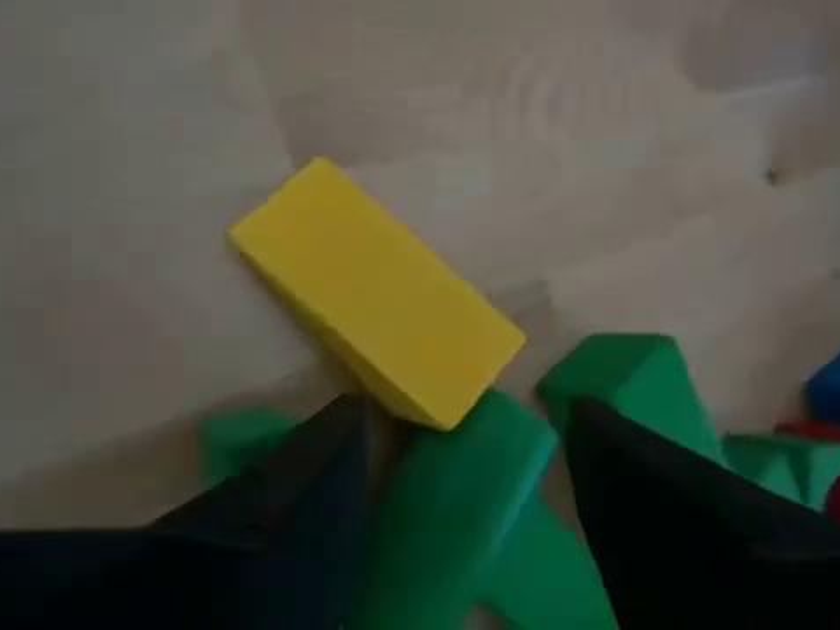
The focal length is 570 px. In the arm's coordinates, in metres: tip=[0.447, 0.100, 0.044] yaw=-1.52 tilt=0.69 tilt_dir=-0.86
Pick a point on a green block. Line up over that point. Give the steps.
Green block: at (452, 510)
Where the gripper would land: (415, 405)
Offset right in the picture ≈ 0.007 m
Offset up in the picture ≈ -0.022 m
Picture right, in the arm's axes = (cos(yaw), sin(yaw)) = (cos(-1.52), sin(-1.52)) = (0.051, -0.999)
Picture up, in the arm's axes = (-sin(yaw), cos(yaw)) = (0.999, 0.051)
Move = offset right × picture right + offset up × picture up = 0.007 × (0.051, -0.999) + (-0.022) × (0.999, 0.051) = (-0.022, -0.008) m
Goal = tip + move = (0.447, 0.100) + (-0.022, -0.008) = (0.425, 0.092) m
Length of the move = √((-0.022)² + (-0.008)²) = 0.023 m
Lined up before moving (within 0.02 m)? 0.023 ≥ 0.02, so no
